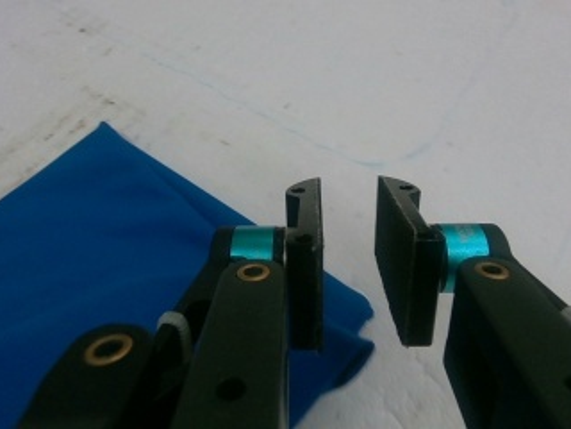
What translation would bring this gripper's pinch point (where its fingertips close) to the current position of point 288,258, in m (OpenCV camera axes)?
(-0.015, 0.003, -0.027)

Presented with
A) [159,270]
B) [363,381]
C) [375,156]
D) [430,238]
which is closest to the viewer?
[430,238]

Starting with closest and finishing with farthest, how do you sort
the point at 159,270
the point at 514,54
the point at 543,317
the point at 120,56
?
the point at 543,317, the point at 159,270, the point at 514,54, the point at 120,56

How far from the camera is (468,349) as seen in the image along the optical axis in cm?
6.7

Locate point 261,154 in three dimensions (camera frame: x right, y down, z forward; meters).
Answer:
(-0.012, -0.030, 0.195)

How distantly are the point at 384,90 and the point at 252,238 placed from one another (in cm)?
15.5

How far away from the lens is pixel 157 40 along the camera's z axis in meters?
0.249

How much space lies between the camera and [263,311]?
2.48 inches

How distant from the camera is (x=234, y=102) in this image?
0.705ft

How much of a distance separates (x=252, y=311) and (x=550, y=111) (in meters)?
0.204

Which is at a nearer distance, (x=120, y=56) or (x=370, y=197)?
(x=370, y=197)

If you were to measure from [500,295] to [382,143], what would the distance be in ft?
0.450

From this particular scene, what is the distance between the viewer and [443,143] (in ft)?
0.616

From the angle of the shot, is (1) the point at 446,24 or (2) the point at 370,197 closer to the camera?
(2) the point at 370,197

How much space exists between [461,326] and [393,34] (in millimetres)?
210

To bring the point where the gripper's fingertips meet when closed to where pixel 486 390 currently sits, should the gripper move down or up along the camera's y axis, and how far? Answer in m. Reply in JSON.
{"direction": "down", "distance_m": 0.022}

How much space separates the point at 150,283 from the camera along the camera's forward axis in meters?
0.159

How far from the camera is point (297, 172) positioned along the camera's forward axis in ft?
0.617

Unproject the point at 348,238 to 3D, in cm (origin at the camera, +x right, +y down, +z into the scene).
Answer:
(2.8, 1.0, 16.8)

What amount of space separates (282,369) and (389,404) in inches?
4.00

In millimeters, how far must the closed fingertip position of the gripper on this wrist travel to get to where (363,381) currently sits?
62

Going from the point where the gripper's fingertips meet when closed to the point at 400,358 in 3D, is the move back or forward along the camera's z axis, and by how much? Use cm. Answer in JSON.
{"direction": "forward", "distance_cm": 3.0}

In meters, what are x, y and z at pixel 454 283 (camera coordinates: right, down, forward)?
(0.036, 0.015, 0.081)

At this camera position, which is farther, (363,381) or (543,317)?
(363,381)

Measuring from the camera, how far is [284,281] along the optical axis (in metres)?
0.072

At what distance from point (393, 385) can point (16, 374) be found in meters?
0.138

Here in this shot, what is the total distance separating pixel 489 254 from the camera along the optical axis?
0.258 feet
